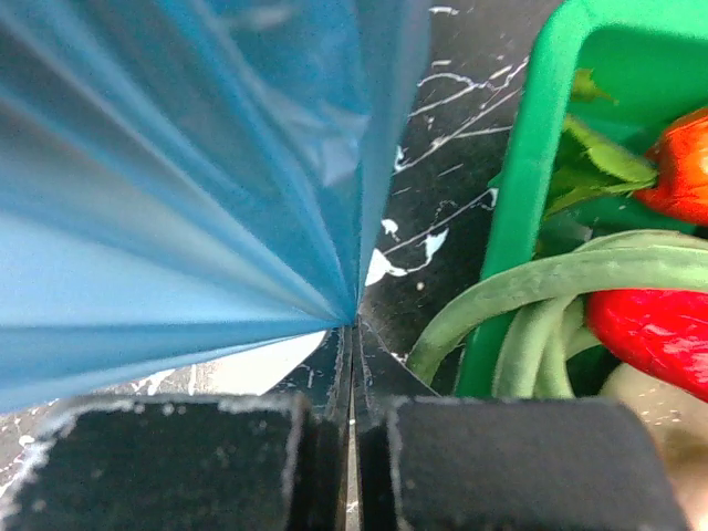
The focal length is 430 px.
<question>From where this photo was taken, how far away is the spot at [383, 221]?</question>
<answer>185 millimetres.</answer>
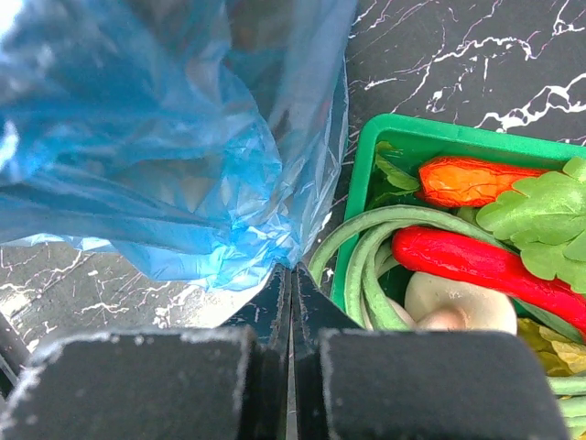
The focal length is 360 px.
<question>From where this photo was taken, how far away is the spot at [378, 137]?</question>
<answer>244 millimetres.</answer>
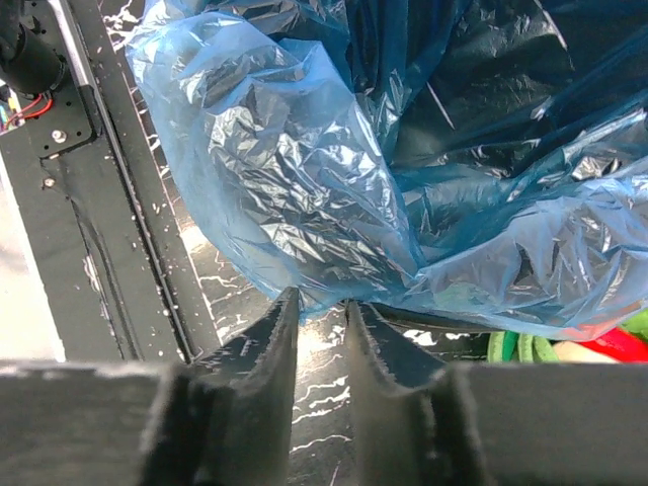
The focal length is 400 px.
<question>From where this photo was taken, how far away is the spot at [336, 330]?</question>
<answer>421 millimetres.</answer>
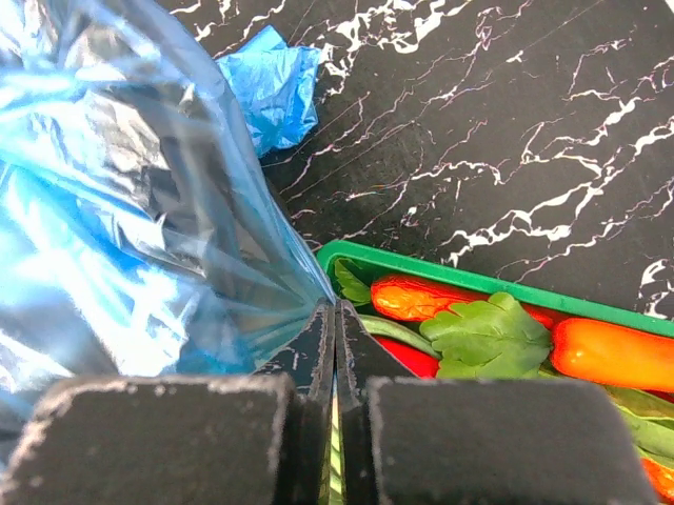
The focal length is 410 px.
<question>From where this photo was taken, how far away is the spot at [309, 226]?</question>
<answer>379 millimetres.</answer>
